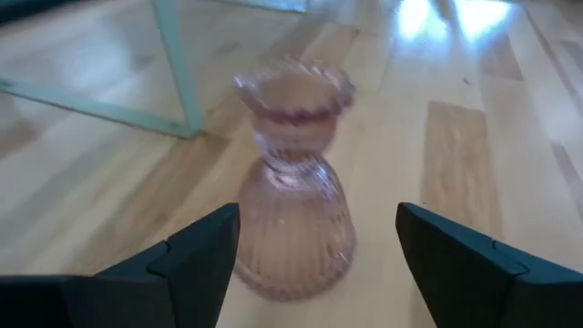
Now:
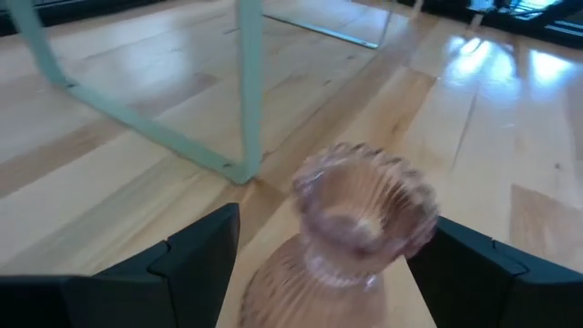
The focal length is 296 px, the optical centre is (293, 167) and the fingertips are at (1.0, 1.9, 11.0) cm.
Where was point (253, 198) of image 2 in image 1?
[202, 148]
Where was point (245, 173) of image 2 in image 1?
[190, 128]
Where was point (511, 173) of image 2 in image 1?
[427, 92]
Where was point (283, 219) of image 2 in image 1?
[230, 159]
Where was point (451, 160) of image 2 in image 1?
[376, 90]
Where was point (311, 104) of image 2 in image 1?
[246, 66]
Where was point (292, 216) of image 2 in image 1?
[244, 149]
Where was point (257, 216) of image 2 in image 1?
[205, 162]
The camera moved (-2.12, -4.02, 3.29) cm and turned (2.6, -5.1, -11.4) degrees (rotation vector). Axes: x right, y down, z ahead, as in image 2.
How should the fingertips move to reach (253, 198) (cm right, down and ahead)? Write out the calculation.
In image 1: (202, 148)
Lens distortion: small
Without the rotation = (202, 148) rotated by (-2.6, 5.1, 11.4) degrees = (234, 147)
Parallax in y = 147 - 198 = -51 px
Pixels from centre = 147 - 167 = -20 px
Depth = (focal length × move down - pixels from centre × move ahead) / parallax = (296 × (-4.02) - (-20) × 3.29) / (-51) = (-1189.92 - (-65.8)) / (-51) = -1124.12 / (-51) = 22.0 cm
Right of the camera = (x - centre x) × depth / focal length = (253 - 293) × 22.0 / 296 = -3.0 cm
Down from the camera = (y - centre y) × depth / focal length = (198 - 167) × 22.0 / 296 = 2.3 cm
Offset = (right, down, depth) - fingertips = (-3.0, 2.3, 22.0) - (1.0, 1.9, 11.0) = (-4.0, 0.4, 11.0) cm
Between the fingers? no
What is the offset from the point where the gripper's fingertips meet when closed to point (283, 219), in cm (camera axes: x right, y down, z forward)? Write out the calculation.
In image 1: (230, 159)
Lens distortion: small
Without the rotation = (230, 159) rotated by (-2.6, 5.1, 11.4) degrees = (258, 163)
Parallax in y = 163 - 219 = -56 px
Pixels from centre = 163 - 167 = -4 px
Depth = (focal length × move down - pixels from centre × move ahead) / parallax = (296 × (-4.02) - (-4) × 3.29) / (-56) = (-1189.92 - (-13.16)) / (-56) = -1176.76 / (-56) = 21.0 cm
Right of the camera = (x - centre x) × depth / focal length = (283 - 293) × 21.0 / 296 = -0.7 cm
Down from the camera = (y - centre y) × depth / focal length = (219 - 167) × 21.0 / 296 = 3.7 cm
Offset = (right, down, depth) - fingertips = (-0.7, 3.7, 21.0) - (1.0, 1.9, 11.0) = (-1.7, 1.8, 10.0) cm
Between the fingers? no
